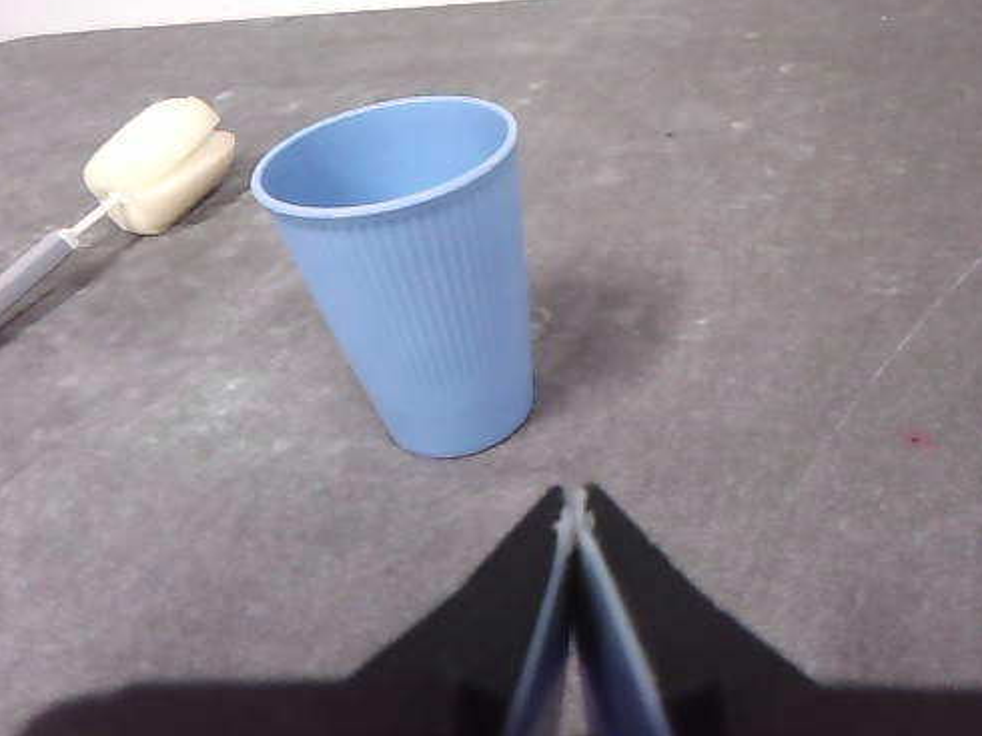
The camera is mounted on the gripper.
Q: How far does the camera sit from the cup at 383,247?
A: Around 24.8 centimeters.
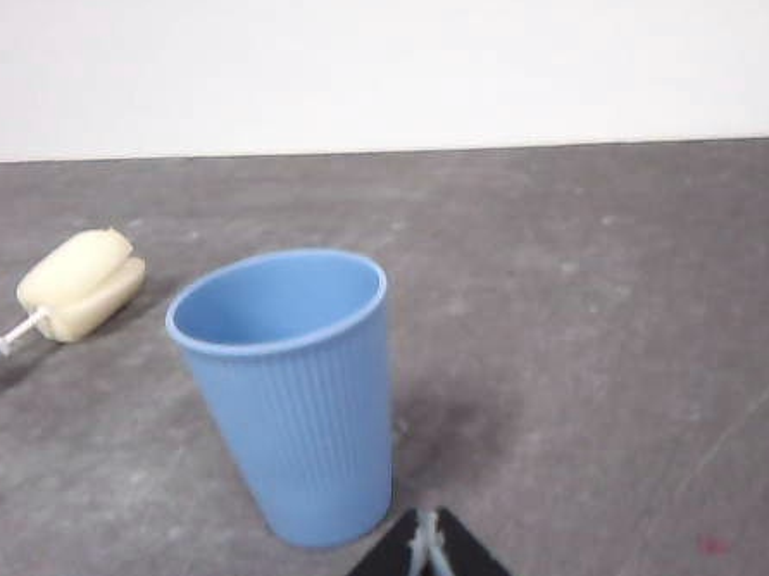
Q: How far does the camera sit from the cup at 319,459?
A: Around 28.8 centimeters.
